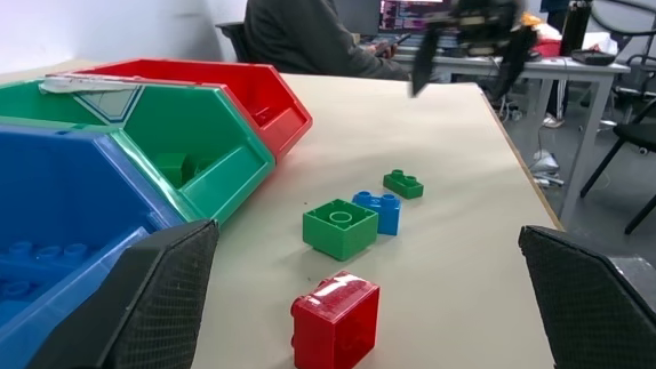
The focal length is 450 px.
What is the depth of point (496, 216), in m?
0.324
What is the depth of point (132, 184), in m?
0.193
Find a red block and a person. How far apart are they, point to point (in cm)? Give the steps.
Red block: at (334, 328), depth ≈ 16.7 cm
Person: at (304, 13), depth ≈ 103.7 cm
Offset in the image plane ≈ 50.1 cm
Depth offset = 103.7 − 16.7 = 87.0 cm
Straight-line distance = √(offset in the image plane² + depth offset²) = √(50.1² + 87.0²) = 100.4 cm
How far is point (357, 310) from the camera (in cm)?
17.6
